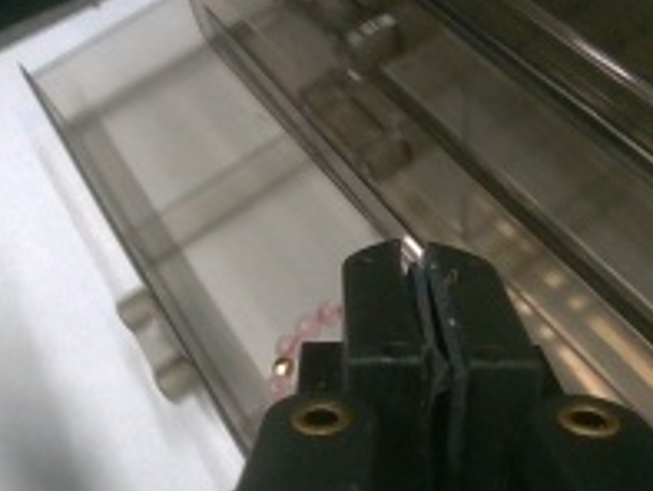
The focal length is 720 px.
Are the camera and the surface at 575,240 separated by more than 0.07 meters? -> yes
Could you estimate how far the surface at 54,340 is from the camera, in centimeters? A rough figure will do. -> The surface at 54,340 sits about 22 centimeters away.
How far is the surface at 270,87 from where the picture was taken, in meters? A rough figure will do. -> I'd estimate 0.24 meters.
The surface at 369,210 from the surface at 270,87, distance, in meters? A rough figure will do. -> Around 0.06 meters.
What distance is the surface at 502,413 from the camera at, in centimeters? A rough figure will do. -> I'd estimate 8 centimeters.
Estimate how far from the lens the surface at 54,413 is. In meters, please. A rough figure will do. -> Approximately 0.20 meters.
